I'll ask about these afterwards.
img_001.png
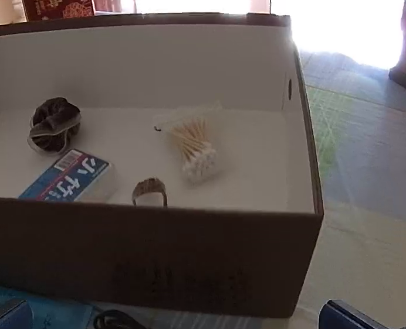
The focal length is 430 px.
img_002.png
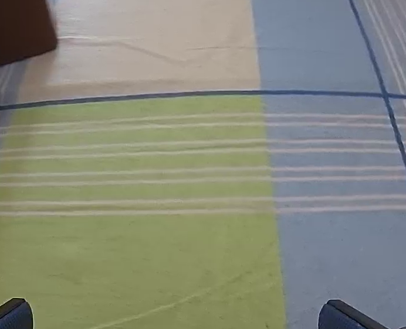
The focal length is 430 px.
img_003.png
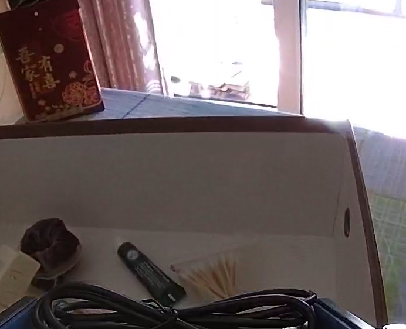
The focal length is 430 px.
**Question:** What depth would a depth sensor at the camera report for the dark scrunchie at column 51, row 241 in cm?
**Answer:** about 33.9 cm

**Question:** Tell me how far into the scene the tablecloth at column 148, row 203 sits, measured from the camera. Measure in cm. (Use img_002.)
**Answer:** about 20.8 cm

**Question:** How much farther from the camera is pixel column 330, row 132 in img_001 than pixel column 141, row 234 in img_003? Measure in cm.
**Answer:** 7.6 cm

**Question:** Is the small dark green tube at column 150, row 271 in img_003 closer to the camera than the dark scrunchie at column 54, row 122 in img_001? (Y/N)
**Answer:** Y

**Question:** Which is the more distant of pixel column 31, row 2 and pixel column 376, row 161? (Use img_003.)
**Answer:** pixel column 31, row 2

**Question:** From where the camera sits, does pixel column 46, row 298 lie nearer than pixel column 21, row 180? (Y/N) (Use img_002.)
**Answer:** Y

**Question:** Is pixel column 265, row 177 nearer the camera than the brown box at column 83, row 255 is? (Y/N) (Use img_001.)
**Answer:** N

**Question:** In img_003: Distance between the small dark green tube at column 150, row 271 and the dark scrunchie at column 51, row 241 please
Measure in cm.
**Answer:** about 8.6 cm

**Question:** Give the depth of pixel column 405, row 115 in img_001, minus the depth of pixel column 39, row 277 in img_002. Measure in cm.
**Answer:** 29.7 cm

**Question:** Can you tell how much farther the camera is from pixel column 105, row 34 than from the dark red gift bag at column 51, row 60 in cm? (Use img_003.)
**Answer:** about 102.3 cm

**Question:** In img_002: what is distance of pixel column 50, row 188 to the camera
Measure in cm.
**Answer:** about 21.4 cm

